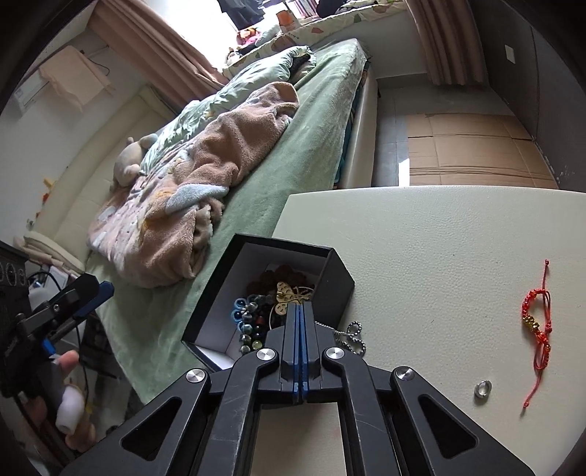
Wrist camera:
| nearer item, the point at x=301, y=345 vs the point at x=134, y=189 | the point at x=301, y=345 |
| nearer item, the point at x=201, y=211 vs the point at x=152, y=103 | the point at x=201, y=211 |
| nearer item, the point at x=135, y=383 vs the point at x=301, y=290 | the point at x=301, y=290 |
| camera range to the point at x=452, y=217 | 16.9cm |
